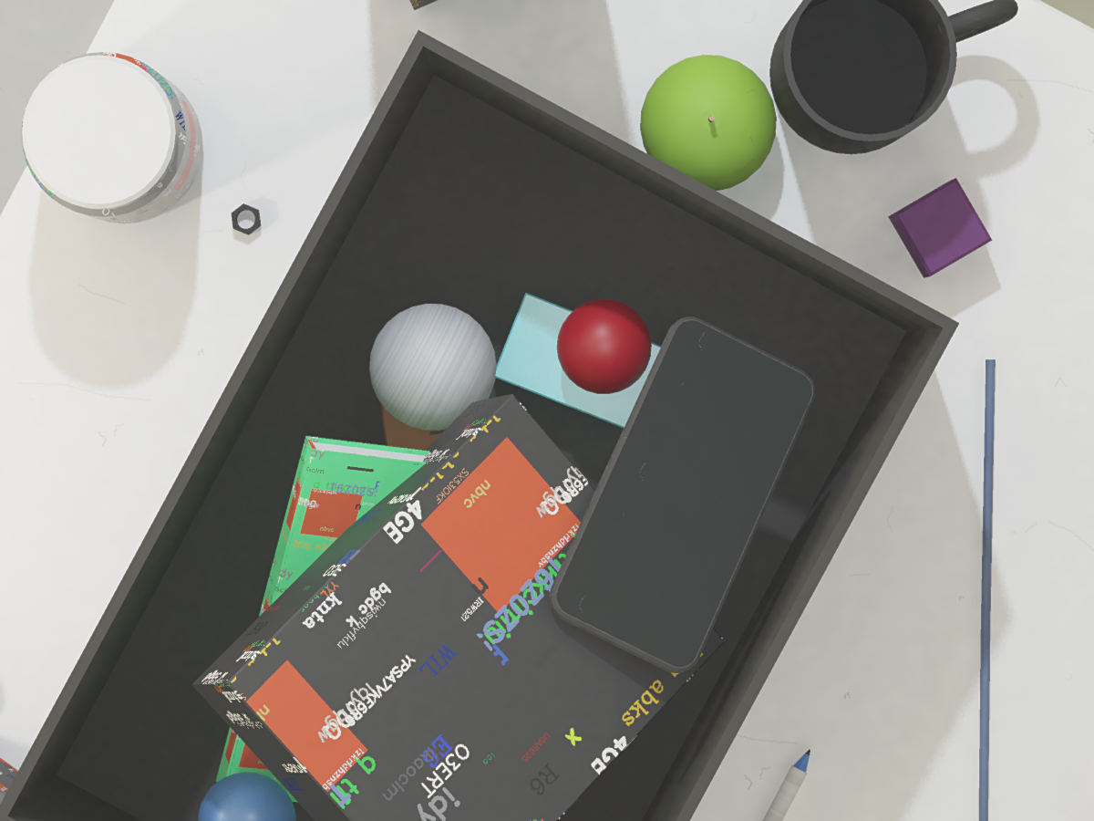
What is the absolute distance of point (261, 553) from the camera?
1.832m

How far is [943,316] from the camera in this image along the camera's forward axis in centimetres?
166.4

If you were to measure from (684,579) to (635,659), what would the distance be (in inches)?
1.63

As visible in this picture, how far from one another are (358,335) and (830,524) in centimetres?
26.5

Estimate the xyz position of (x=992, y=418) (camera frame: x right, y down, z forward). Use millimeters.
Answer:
(207, 4, 1830)

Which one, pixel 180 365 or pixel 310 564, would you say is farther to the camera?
pixel 180 365

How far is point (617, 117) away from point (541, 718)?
1.022ft

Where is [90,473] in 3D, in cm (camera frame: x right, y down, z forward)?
(-21.3, 3.0, 183.4)

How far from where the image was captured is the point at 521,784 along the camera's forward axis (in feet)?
5.480

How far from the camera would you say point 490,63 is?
1.832m

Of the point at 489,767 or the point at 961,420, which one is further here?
the point at 961,420

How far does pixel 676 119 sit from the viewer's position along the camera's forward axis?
1778mm

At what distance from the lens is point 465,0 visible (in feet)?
6.009

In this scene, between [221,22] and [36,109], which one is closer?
[36,109]

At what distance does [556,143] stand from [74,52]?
0.960 metres

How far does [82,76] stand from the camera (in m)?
1.718

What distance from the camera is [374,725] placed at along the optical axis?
1.646 m
